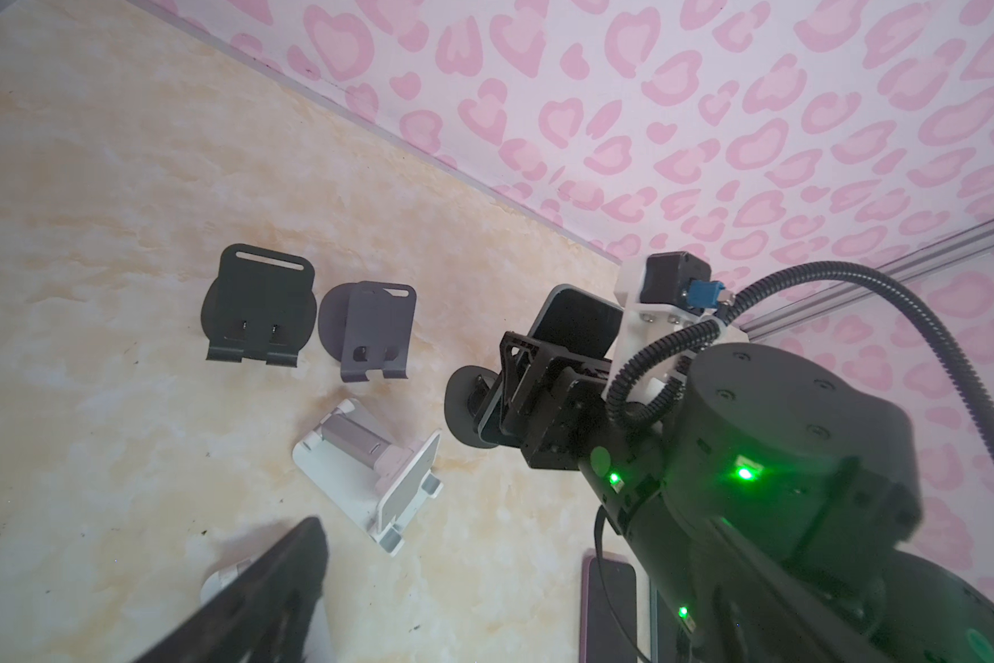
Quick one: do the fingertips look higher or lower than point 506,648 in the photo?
higher
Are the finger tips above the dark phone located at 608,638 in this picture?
yes
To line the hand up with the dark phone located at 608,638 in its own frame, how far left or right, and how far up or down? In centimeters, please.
right: 10.5, down: 35.4
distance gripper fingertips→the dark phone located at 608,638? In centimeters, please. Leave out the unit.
39.8
